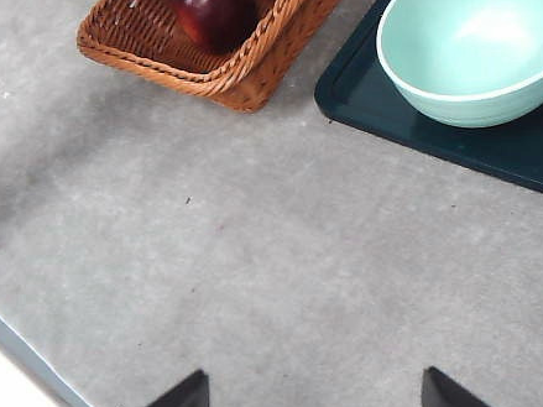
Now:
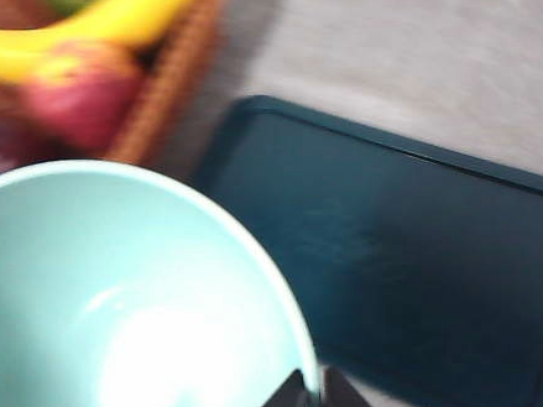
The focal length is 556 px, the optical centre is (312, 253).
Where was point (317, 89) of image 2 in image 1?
out of view
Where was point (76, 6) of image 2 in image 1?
out of view
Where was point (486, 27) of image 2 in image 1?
out of view
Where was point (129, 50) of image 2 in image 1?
out of view
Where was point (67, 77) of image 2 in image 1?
out of view
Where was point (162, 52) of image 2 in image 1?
out of view
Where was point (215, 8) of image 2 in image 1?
out of view
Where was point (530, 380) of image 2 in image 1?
out of view
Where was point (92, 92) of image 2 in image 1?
out of view
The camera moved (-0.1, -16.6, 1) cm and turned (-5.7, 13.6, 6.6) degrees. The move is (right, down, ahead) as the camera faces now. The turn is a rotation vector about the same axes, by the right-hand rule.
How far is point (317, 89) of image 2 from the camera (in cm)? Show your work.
In image 1: out of view, so can't triangulate
Depth by eye ≈ 40.9 cm
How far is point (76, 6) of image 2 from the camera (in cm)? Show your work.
In image 1: out of view, so can't triangulate
Depth by eye ≈ 41.2 cm
